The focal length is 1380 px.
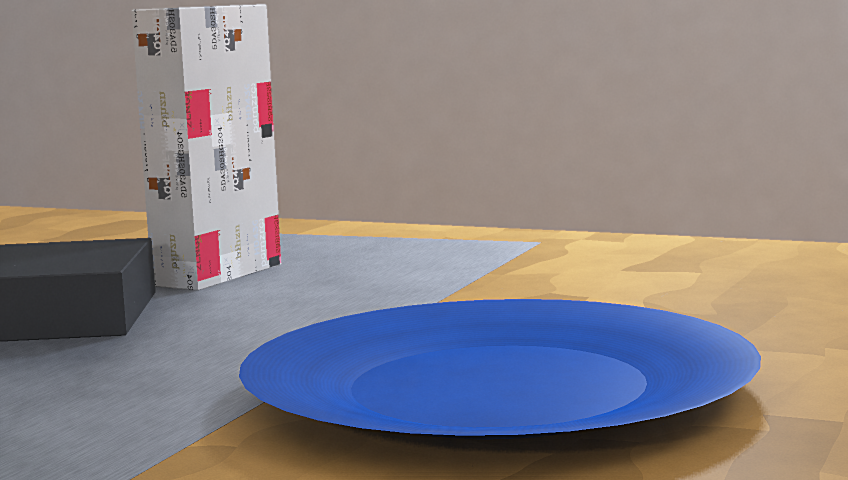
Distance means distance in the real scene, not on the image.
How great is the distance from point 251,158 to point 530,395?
1.242 feet

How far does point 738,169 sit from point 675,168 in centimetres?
18.0

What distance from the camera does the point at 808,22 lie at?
3751 mm

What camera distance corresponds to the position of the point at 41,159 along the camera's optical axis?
482.9 cm

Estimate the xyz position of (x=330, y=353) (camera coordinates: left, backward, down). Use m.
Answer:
(0.046, -0.677, 0.056)

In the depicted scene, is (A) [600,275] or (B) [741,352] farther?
(A) [600,275]

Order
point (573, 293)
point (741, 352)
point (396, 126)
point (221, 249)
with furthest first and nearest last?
point (396, 126) > point (221, 249) > point (573, 293) > point (741, 352)

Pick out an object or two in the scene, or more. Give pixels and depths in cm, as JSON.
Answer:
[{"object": "plate", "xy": [500, 367], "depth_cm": 66.5}]

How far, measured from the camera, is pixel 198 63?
0.880 meters

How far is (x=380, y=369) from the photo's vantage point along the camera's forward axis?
0.670 m

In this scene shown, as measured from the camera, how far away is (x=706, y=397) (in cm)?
56.1

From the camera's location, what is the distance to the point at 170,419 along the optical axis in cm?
61.6

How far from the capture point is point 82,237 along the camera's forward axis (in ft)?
3.687

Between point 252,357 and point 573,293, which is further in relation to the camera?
point 573,293

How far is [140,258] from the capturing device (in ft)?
2.744

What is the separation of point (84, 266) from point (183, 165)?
0.118 m

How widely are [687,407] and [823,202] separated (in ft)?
11.246

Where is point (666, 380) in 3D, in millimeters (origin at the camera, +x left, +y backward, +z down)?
(-109, -621, 63)
